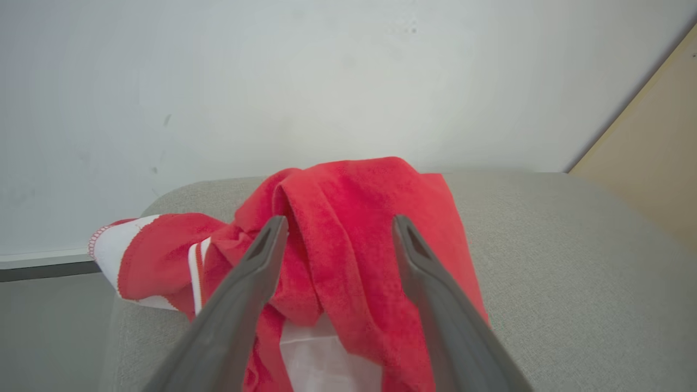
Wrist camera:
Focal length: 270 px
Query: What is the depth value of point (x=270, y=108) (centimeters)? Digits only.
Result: 41.1
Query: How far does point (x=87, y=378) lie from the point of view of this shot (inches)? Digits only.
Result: 15.1
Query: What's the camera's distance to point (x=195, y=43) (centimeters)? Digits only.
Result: 32.6
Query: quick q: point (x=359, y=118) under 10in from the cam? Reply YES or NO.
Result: NO
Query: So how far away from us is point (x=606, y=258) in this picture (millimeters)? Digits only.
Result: 332
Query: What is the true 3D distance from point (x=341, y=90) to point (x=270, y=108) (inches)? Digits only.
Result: 4.6
